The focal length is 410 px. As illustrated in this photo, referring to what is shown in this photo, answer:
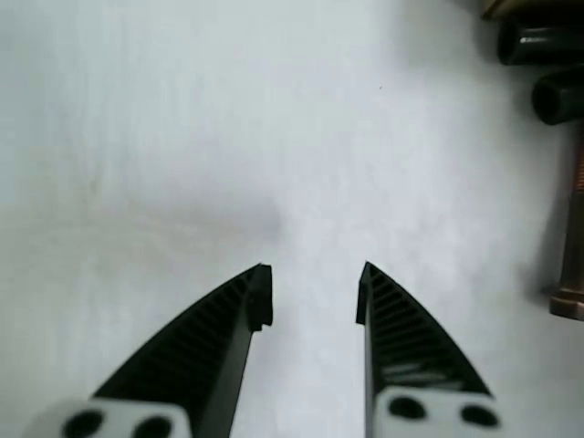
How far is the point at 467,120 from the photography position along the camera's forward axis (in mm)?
166

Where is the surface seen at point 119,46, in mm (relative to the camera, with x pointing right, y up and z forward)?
(-72, 72, 171)

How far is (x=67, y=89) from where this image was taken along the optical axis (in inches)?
6.76

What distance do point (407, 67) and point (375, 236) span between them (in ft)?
0.23

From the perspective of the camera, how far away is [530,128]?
165 millimetres

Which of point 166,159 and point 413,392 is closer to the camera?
point 413,392

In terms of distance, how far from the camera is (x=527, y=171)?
165 millimetres

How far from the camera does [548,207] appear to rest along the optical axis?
164 mm

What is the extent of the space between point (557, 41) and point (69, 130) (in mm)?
190

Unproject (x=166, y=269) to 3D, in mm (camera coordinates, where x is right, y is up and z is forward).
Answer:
(-52, -21, 169)

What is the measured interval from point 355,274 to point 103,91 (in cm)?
12.8

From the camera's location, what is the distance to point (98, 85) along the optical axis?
17.1 cm

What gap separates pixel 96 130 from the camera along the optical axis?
6.73 inches

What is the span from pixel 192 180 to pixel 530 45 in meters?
0.14

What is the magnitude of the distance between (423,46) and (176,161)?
0.11 metres

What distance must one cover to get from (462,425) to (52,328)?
0.16 m

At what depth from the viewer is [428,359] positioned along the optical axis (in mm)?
89

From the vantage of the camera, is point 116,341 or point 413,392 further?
point 116,341

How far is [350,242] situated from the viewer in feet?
0.55

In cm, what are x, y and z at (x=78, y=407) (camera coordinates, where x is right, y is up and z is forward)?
(-3.8, -3.4, 7.3)

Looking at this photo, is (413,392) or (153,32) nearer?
(413,392)
